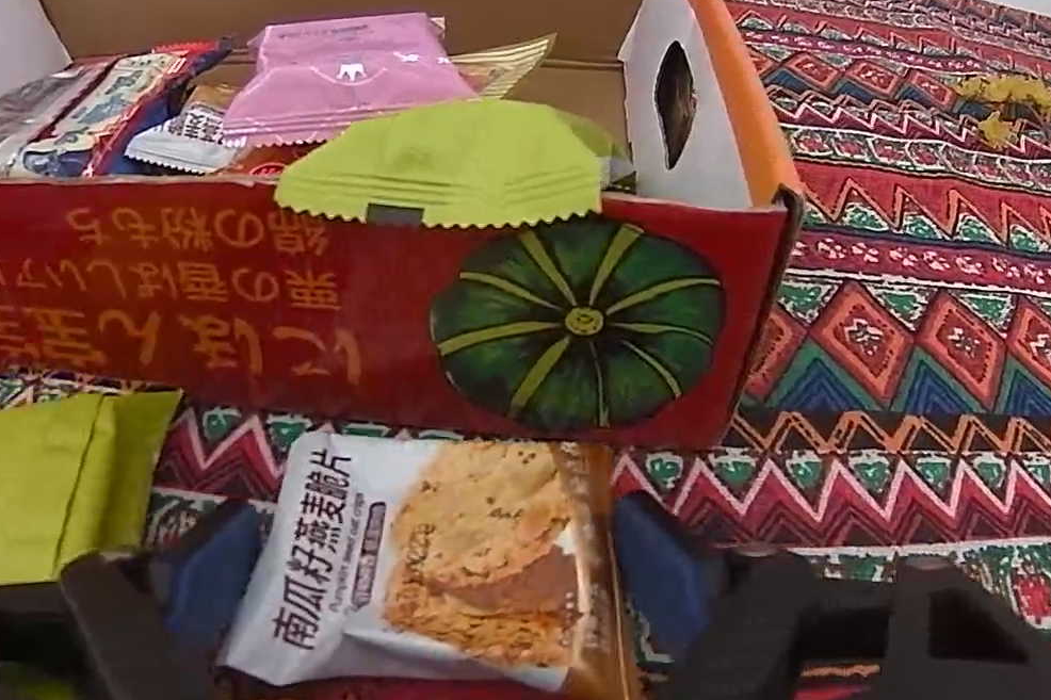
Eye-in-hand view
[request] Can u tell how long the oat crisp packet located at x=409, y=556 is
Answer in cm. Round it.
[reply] 6 centimetres
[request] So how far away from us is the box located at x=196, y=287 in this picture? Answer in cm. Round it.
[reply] 16 centimetres
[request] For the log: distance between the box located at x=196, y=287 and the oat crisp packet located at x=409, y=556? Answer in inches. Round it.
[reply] 3 inches
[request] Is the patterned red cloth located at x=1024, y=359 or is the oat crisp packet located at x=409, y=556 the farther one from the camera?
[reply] The patterned red cloth
